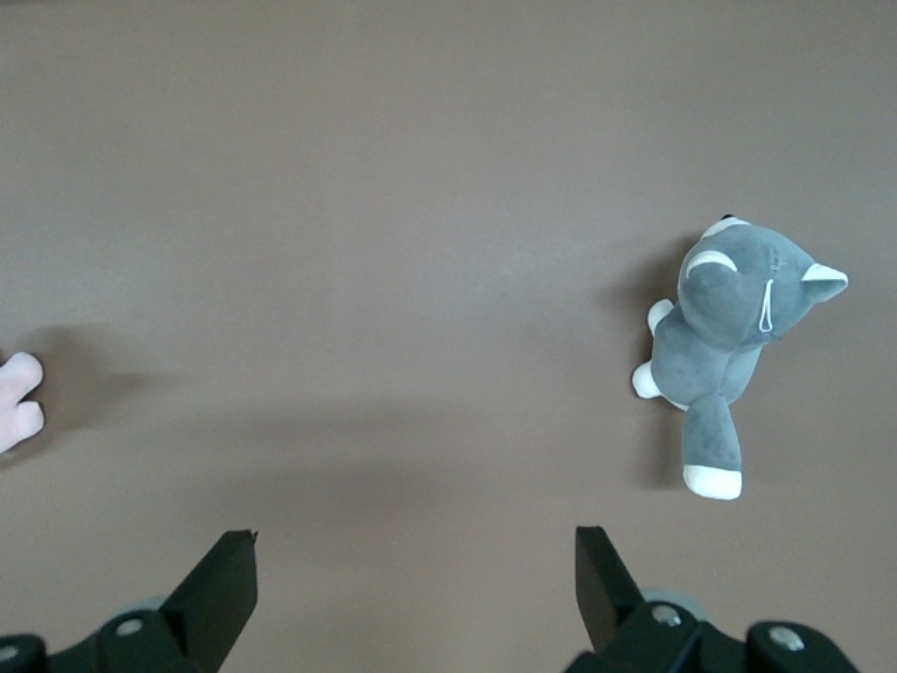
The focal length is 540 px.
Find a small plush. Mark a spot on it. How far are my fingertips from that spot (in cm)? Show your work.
Where the fingertips would meet: at (416, 536), depth ≈ 16.4 cm
Small plush: at (23, 372), depth ≈ 58.3 cm
Forward = object depth - fingertip depth = 58.3 - 16.4 = 41.9 cm
Right of the fingertips ≈ -45.4 cm
Down from the fingertips ≈ -2.3 cm
Total distance = √(forward² + right² + down²) = √(41.9² + (-45.4)² + (-2.3)²) = 61.8 cm
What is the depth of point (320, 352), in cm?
61.5
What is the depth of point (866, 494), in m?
0.63
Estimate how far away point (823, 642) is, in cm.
9.4
